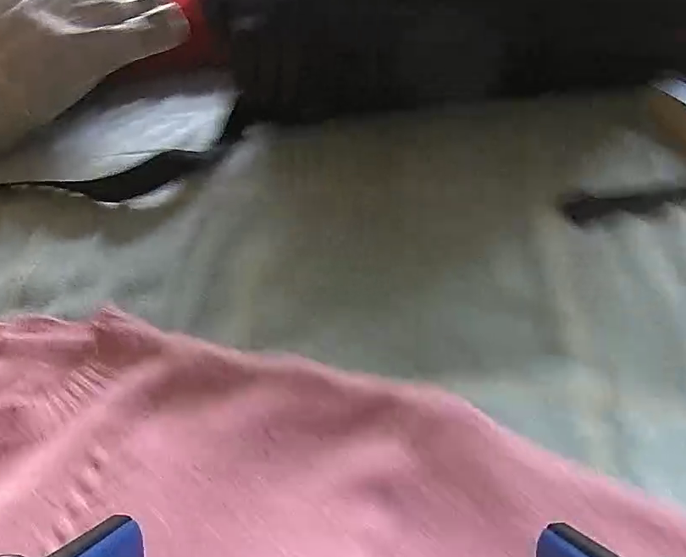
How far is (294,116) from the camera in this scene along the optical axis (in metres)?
0.424

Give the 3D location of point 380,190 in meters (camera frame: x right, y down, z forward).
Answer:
(0.020, -0.048, 0.340)

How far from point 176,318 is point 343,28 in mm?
203

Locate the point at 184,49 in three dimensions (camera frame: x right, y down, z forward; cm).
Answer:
(-13.6, -20.4, 51.6)

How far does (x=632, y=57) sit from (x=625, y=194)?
0.162 meters

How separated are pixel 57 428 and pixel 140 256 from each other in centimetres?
11.9

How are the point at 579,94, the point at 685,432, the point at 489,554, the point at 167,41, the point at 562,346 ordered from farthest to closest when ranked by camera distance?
the point at 167,41
the point at 579,94
the point at 562,346
the point at 685,432
the point at 489,554

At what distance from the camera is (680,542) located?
0.166m

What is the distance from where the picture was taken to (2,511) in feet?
0.687

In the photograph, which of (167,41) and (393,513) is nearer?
(393,513)

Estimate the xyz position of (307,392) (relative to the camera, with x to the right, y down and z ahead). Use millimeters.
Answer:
(-13, 41, 224)

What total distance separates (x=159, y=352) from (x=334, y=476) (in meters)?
0.100

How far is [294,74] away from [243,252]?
0.152m

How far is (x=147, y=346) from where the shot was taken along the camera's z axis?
26.0cm

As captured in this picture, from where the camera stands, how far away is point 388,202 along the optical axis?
330 millimetres

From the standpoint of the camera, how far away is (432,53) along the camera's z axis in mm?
392

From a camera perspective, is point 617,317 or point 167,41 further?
point 167,41

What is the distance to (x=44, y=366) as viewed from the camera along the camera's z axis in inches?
10.60

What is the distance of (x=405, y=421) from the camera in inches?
8.06

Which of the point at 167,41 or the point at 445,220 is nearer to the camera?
the point at 445,220

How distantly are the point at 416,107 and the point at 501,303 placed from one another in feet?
0.627

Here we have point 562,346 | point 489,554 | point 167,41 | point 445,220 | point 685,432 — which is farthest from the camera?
point 167,41

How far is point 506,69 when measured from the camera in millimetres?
411
